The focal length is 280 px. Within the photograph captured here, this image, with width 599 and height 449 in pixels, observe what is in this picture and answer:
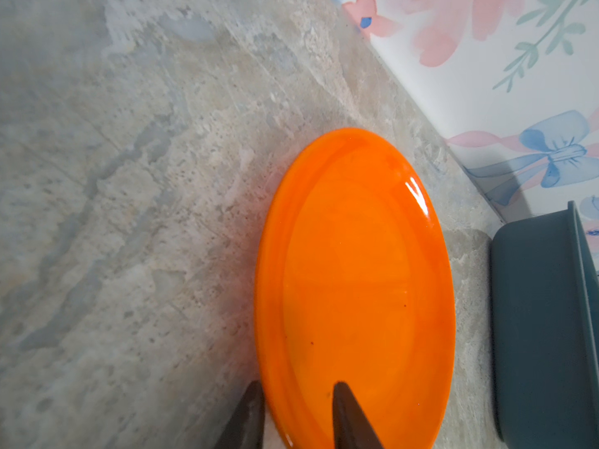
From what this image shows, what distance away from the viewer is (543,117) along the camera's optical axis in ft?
0.905

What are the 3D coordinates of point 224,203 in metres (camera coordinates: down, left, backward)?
(-0.007, 0.027, -0.101)

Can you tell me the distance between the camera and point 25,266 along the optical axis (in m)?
0.065

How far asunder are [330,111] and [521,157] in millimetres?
297

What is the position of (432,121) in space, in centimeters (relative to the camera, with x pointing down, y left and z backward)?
(-9.9, -13.8, -29.2)

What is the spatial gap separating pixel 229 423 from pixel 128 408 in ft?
0.090

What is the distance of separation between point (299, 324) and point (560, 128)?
13.40 inches

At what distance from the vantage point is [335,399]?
86 millimetres

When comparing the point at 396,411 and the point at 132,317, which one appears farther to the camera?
the point at 396,411

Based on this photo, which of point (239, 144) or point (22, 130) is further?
point (239, 144)

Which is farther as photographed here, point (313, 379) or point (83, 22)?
point (313, 379)

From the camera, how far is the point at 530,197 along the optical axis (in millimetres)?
393

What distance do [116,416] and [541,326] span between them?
31.2 cm

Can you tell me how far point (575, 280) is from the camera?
23.3 cm

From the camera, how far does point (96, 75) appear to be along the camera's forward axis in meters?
0.082

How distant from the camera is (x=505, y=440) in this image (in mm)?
239

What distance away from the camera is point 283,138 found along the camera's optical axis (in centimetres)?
12.7

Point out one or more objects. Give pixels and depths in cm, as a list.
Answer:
- round glossy orange plate (357,283): 13.9 cm
